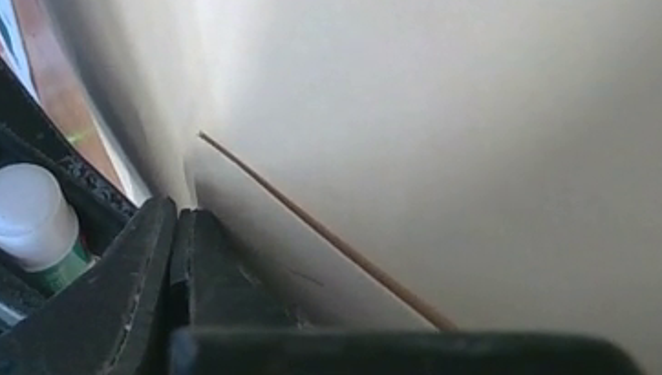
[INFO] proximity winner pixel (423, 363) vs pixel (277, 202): Pixel (423, 363).
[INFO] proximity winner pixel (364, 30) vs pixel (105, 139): Pixel (364, 30).
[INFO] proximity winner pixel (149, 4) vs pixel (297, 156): Pixel (297, 156).
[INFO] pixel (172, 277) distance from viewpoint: 10.7 cm.
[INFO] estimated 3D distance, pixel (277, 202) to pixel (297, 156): 1.7 cm.
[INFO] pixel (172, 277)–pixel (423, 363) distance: 7.7 cm.
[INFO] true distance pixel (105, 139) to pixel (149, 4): 10.8 cm.
